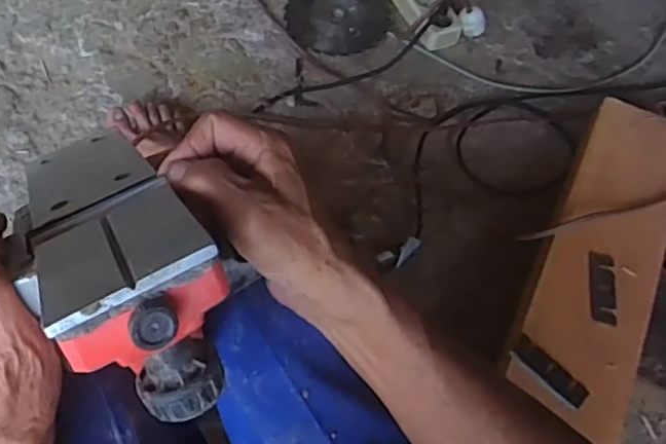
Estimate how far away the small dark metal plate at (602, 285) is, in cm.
72.8
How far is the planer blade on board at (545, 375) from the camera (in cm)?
66.9
